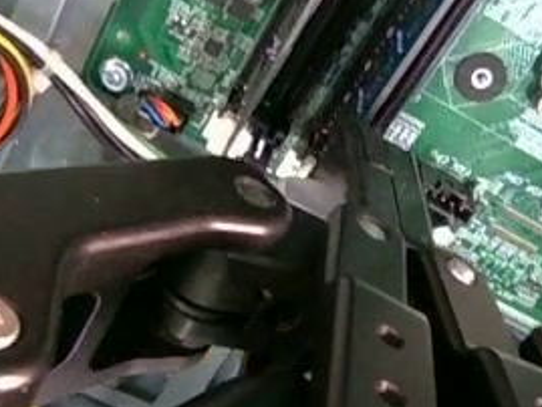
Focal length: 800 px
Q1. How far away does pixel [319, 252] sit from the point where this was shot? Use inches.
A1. 4.7

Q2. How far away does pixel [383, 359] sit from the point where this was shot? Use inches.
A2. 3.5

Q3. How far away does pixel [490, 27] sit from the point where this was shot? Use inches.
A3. 7.0

